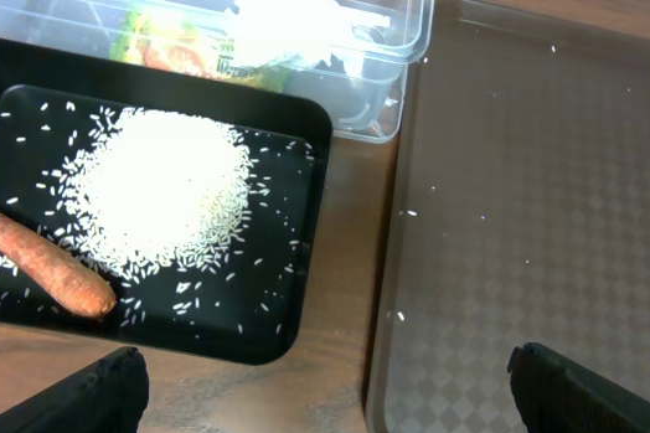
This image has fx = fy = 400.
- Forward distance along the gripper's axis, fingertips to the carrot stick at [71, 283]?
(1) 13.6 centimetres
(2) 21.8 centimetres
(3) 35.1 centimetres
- 1
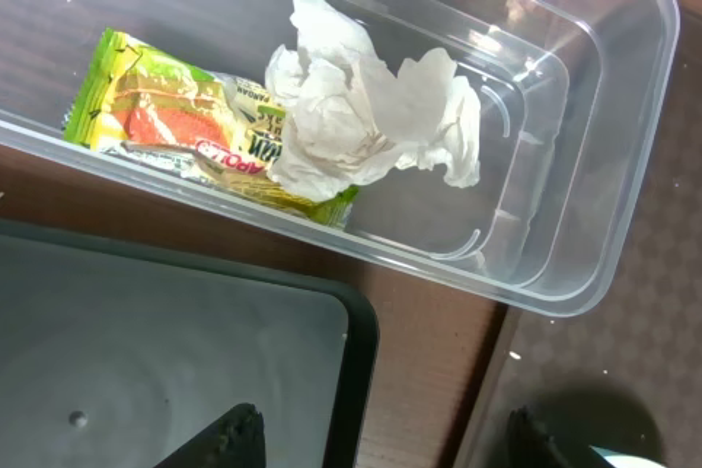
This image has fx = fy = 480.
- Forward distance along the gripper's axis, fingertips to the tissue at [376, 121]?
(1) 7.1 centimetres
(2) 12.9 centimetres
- 2
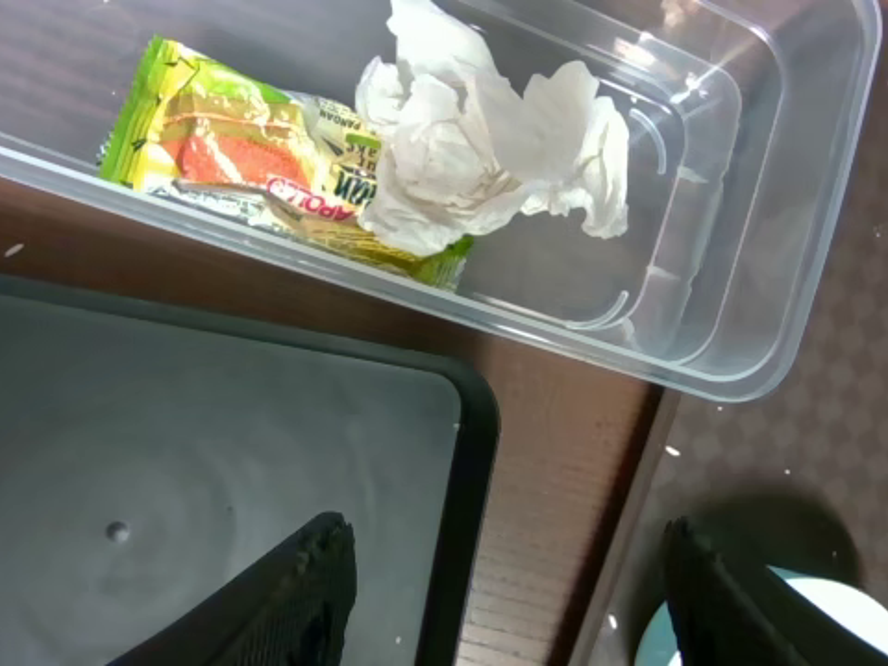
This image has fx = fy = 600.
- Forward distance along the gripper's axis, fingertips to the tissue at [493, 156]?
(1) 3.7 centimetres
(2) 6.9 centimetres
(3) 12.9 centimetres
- 3
